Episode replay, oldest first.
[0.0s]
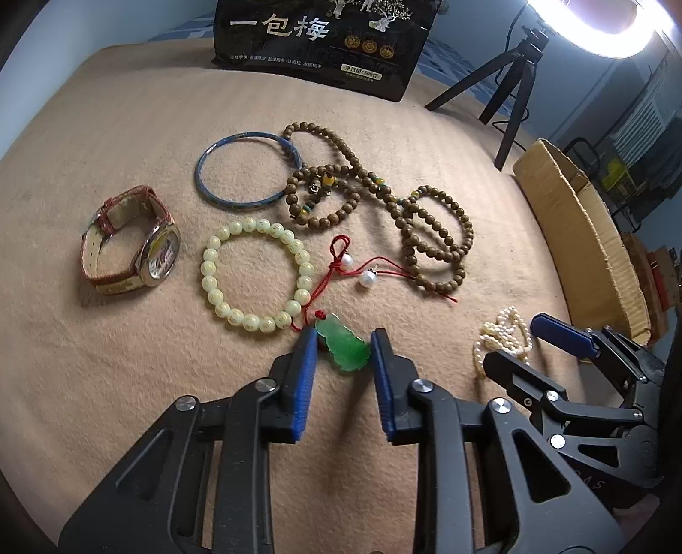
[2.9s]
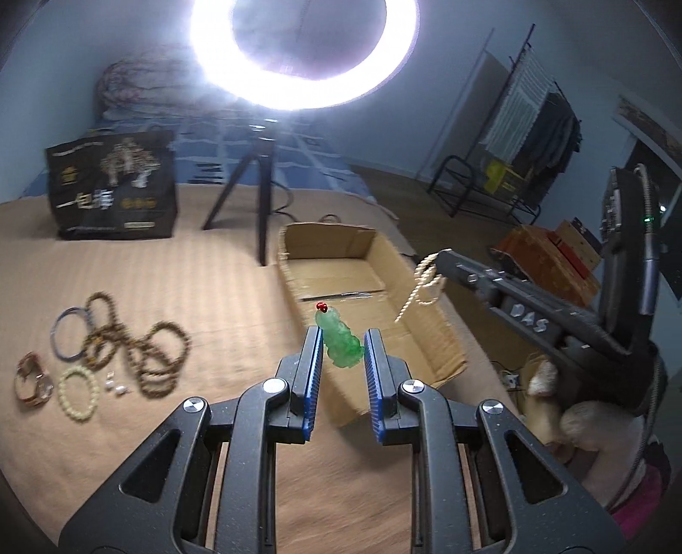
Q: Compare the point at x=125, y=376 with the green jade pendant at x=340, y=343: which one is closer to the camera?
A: Closer: the green jade pendant at x=340, y=343
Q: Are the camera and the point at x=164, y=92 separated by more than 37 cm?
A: yep
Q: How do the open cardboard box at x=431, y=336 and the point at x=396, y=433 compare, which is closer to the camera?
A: The point at x=396, y=433, I think.
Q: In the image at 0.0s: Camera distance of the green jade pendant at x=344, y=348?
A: Around 11.9 cm.
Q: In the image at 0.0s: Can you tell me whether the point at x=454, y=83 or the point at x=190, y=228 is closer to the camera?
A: The point at x=190, y=228 sits closer.
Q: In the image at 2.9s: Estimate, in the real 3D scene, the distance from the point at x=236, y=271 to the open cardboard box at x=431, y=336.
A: I get 27.9 cm.
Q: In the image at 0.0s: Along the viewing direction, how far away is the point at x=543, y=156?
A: Roughly 20.9 cm from the viewpoint.
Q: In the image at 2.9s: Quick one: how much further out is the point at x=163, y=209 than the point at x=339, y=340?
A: Roughly 19.5 cm.
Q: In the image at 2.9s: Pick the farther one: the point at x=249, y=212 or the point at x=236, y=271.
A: The point at x=249, y=212 is farther.
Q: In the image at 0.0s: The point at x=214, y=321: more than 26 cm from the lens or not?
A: nope
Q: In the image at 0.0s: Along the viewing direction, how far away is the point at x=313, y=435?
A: Looks like 10.1 cm.
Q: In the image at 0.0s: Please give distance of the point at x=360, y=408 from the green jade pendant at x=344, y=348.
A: I'd say 3.0 cm.
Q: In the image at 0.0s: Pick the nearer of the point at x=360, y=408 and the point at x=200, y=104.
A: That would be the point at x=360, y=408.
